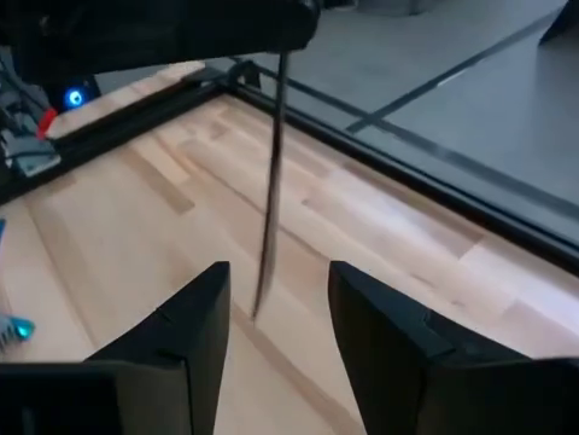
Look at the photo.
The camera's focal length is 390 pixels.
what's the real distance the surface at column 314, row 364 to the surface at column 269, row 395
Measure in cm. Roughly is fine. about 4 cm
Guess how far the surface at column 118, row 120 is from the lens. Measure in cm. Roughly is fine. about 59 cm
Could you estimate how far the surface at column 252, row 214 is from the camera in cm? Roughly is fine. about 44 cm
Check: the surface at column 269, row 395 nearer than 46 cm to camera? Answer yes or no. yes
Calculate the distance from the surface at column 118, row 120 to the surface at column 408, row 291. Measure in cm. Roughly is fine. about 49 cm
